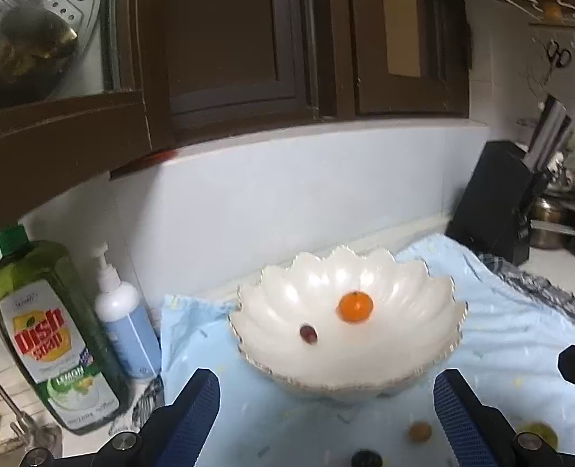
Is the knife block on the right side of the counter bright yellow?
No, the knife block is black.
camera to the green dish soap bottle @ x=49, y=328 distance pls
Tell me briefly.
Estimated at 0.266 m.
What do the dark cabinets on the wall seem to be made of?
They seem to be made of dark brown wood.
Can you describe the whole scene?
This looks like a kitchen counter with dark cabinets above a white wall. A large white bowl with a wavy rim sits on a pale blue cloth, with bottles to the left and a black knife block to the right. Two dark gripper fingers reach in from the bottom edge.
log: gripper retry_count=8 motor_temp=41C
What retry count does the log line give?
The log line gives a retry count of 8.
